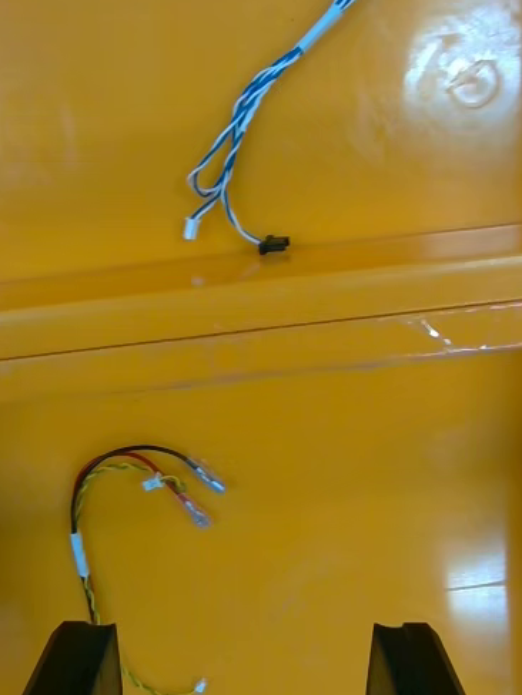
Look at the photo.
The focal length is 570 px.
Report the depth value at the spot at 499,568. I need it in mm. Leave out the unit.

276

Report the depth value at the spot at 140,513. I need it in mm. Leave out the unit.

259

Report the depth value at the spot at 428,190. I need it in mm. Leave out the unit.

233

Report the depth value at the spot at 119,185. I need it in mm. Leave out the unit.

226

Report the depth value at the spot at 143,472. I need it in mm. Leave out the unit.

253

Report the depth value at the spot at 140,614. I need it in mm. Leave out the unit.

271

